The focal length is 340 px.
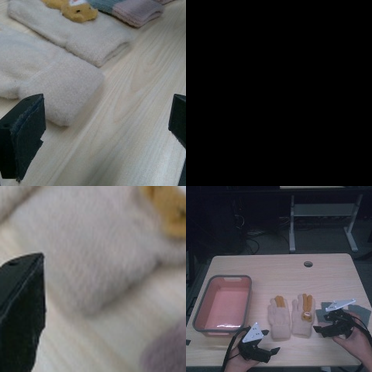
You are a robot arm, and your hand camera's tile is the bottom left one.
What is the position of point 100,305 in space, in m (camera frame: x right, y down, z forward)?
(0.004, 0.013, 0.174)

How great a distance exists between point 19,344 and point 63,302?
10.6 cm

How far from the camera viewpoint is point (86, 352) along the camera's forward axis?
0.577ft

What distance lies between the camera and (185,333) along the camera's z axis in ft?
0.50

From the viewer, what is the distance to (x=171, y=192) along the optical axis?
0.544ft

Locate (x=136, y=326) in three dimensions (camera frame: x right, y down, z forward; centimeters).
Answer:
(2.3, 2.4, 17.5)

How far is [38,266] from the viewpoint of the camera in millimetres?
95

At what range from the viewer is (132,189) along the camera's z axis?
0.612 feet

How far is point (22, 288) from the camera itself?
0.270 ft

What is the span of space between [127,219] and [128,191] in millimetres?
17

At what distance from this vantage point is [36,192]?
0.692ft

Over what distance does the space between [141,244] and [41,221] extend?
56mm

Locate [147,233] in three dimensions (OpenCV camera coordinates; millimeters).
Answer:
(29, -24, 177)

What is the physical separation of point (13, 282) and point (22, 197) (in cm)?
13.1

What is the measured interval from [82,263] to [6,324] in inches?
4.17

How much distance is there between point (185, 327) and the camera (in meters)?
0.15

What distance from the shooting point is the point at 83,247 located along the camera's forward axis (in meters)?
0.18
